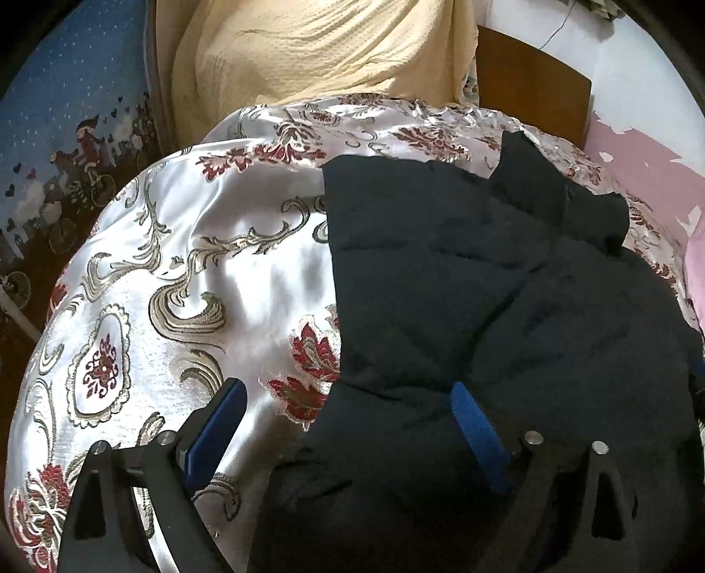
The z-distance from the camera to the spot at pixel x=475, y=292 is 14.7 cm.
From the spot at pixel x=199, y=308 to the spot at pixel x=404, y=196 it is 16.2 cm.
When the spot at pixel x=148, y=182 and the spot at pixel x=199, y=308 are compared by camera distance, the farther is the spot at pixel x=148, y=182.
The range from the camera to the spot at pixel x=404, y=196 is 19.1 cm.
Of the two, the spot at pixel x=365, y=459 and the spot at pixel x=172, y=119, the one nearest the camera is the spot at pixel x=365, y=459.
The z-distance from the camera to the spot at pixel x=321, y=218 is 22.8 cm.
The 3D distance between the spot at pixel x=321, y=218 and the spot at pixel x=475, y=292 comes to 14.5 cm.
